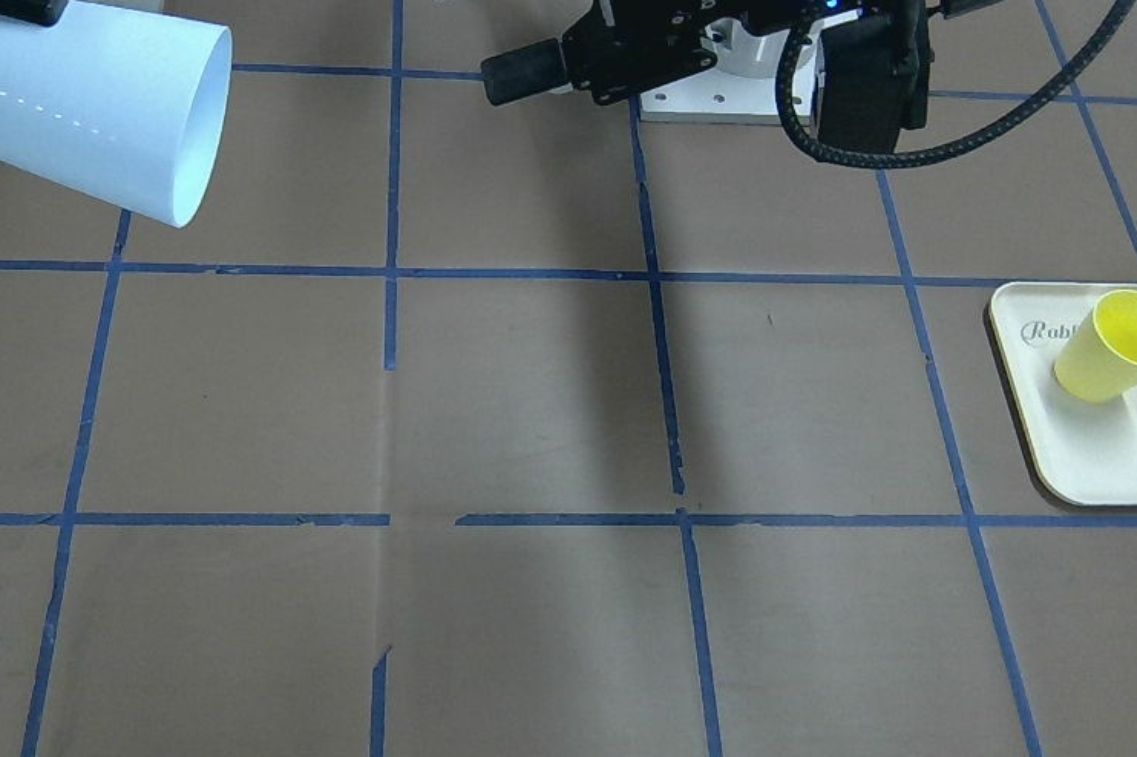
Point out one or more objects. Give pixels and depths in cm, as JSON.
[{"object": "yellow plastic cup", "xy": [1119, 344], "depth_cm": 91.6}, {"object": "beige serving tray", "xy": [1122, 448], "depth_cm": 90.9}]
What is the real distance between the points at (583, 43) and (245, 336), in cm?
52.3
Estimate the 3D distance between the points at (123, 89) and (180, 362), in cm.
57.1
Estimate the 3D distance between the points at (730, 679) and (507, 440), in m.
0.255
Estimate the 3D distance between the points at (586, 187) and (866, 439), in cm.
34.7
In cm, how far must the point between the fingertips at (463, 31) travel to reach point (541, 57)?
5.1
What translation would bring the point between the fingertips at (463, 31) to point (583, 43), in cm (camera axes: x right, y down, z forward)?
5.4, -0.6, 3.7
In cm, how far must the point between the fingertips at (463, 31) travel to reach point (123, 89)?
15.2
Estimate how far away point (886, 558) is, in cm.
85.8
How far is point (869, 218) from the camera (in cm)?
103.0
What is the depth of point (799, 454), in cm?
90.0
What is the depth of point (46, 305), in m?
0.937
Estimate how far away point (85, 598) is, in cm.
80.6
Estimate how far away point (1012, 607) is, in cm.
83.6
